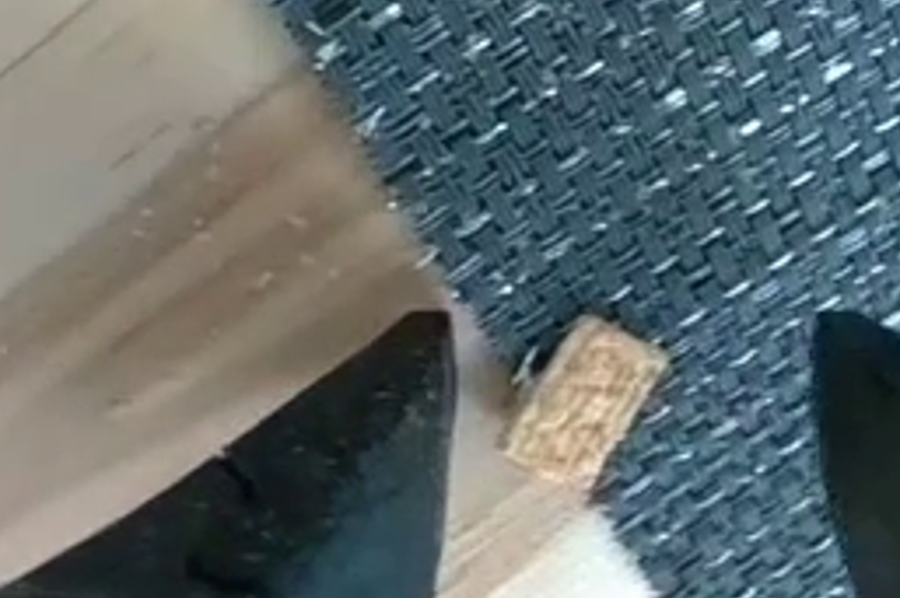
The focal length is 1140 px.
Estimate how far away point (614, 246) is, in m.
0.122
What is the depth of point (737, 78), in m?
0.118
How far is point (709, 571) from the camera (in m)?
0.144
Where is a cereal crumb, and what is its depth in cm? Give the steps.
Pixel: (586, 393)
Edges: (536, 474), (626, 331)
Apparent size = √((626 − 536)² + (474 − 331)²) = 169 px
True size ≈ 2.0 cm
Distance from the camera = focal length × true size ÷ apparent size = 1140 × 2.0 ÷ 169 = 13.5 cm
